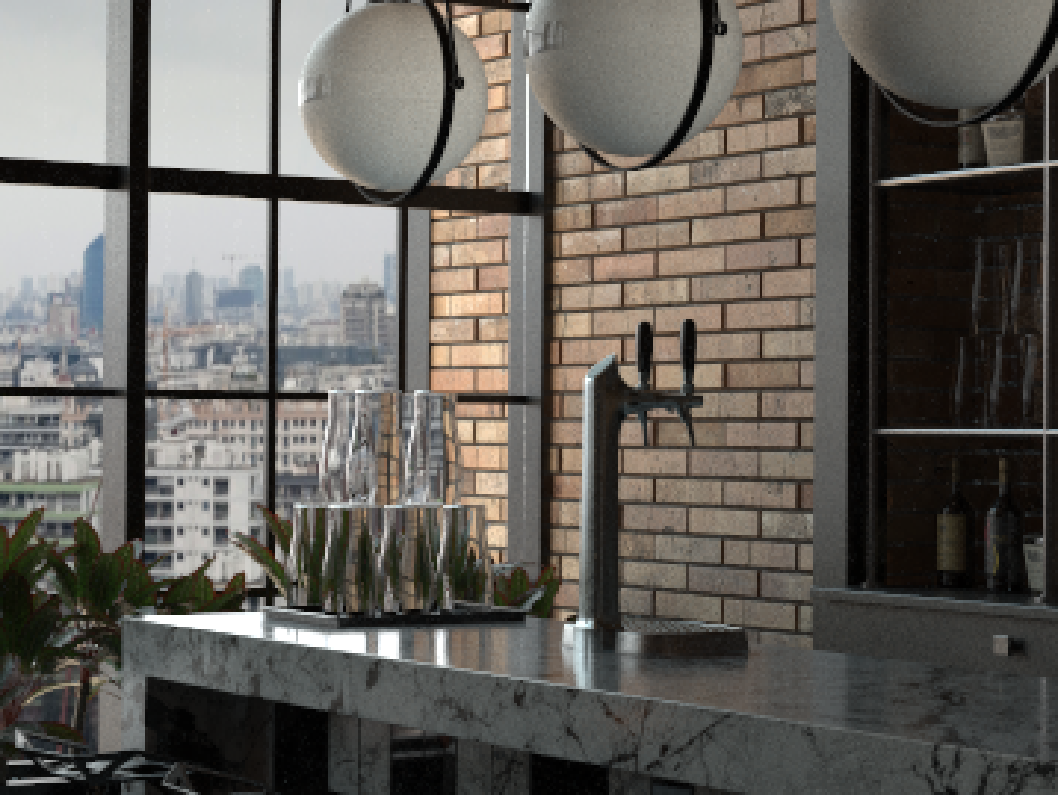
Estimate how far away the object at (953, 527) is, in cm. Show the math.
Endpoints: (951, 479), (951, 589)
Physical size ≈ 25.2 cm
Apparent size = 589 − 479 = 110 px
Focal length ≈ 2620 px
Distance = focal length × physical size ÷ apparent size = 2620 × 25.2 ÷ 110 = 600.2 cm
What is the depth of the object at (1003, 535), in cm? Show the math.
Endpoints: (999, 461), (1011, 595)
Physical size ≈ 30.1 cm
Apparent size = √((1011 − 999)² + (595 − 461)²) = 135 px
Distance = focal length × physical size ÷ apparent size = 2620 × 30.1 ÷ 135 = 584.2 cm
